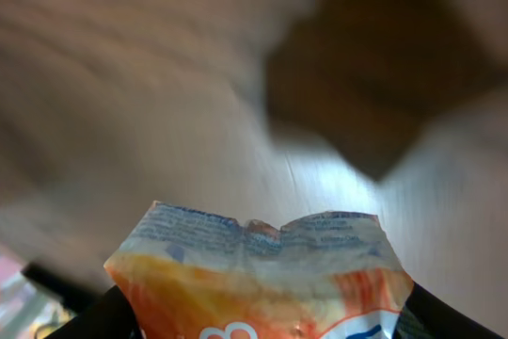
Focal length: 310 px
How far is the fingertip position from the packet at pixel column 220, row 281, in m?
0.034
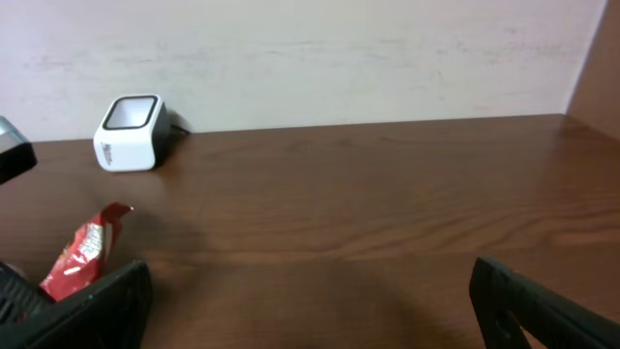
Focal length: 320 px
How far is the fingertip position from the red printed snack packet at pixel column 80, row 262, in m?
0.158
